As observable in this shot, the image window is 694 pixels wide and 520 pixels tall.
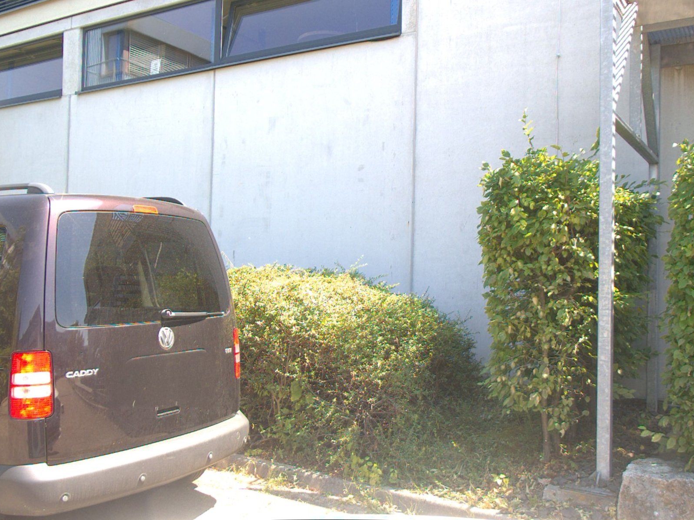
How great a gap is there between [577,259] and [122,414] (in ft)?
9.53

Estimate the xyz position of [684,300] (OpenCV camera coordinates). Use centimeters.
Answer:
(192, 22, 404)

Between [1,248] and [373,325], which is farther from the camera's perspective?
[373,325]

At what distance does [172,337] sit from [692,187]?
298 centimetres

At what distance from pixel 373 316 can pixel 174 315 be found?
182cm

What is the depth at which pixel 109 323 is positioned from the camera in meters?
3.63

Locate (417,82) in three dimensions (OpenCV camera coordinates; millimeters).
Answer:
(745, -1804, 7464)

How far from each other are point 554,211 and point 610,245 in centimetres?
38

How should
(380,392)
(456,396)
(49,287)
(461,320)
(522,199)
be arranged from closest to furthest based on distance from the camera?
(49,287), (522,199), (380,392), (456,396), (461,320)

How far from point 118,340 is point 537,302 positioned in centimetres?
260

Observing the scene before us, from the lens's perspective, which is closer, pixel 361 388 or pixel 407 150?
pixel 361 388

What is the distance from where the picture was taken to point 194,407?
381 centimetres

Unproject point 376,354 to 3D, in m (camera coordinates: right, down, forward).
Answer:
(0.22, 0.66, 5.09)

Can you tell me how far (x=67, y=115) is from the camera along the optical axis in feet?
34.1

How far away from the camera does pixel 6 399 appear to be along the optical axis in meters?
3.25

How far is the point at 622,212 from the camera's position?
201 inches

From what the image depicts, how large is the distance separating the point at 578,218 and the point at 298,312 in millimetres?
2031

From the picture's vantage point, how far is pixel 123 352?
357 cm

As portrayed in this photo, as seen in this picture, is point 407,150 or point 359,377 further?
point 407,150

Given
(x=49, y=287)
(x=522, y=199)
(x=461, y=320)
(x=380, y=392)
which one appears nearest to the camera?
(x=49, y=287)

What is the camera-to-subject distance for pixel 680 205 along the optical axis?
400 cm

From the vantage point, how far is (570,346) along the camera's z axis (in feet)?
15.5

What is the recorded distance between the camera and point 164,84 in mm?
9395
